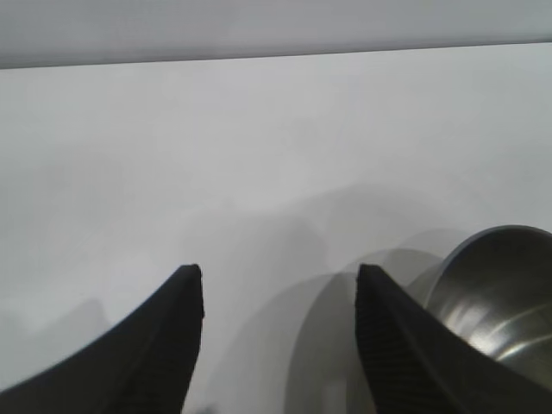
Query: Estimate the distance from the camera to the spot at 185,306. Use mm. Format: JSON
Result: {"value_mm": 101}
Query: Checking: how far is the spot at 294,271 from the spot at 185,306 in mm? Format: JSON
Result: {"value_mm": 192}
Query: Find the distance between the spot at 371,256 and the camera. Use mm. Format: JSON
Result: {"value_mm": 322}
Query: Guess how far the spot at 285,279 is from the lens. Use mm. Format: JSON
Result: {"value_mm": 285}
